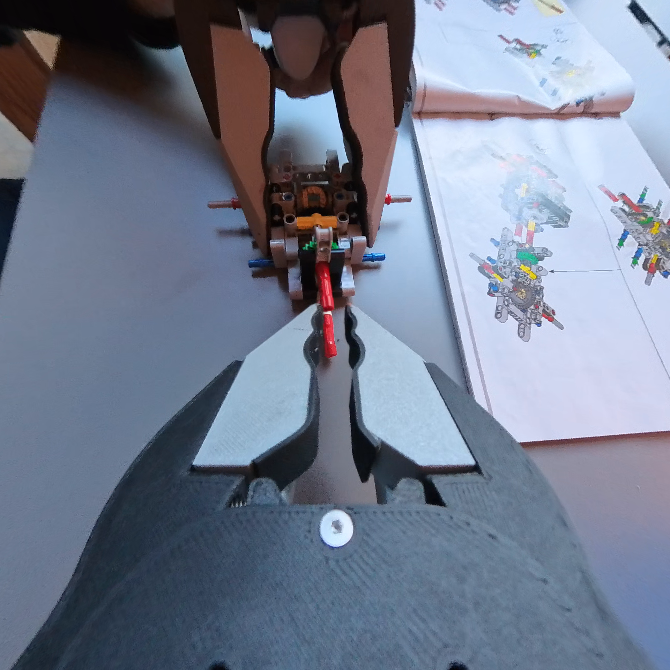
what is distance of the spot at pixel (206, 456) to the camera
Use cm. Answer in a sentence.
Seen from the camera, the spot at pixel (206, 456) lies at a depth of 6.5 cm.
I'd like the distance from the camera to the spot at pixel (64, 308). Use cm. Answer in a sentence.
From where the picture was taken, the spot at pixel (64, 308) is about 16.8 cm away.
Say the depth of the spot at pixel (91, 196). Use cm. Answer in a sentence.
The spot at pixel (91, 196) has a depth from the camera of 19.5 cm.
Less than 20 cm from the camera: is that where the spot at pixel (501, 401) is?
yes
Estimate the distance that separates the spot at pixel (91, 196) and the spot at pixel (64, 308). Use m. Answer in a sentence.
Measured in 3D, the distance from the spot at pixel (91, 196) to the spot at pixel (64, 308) is 0.085 m.
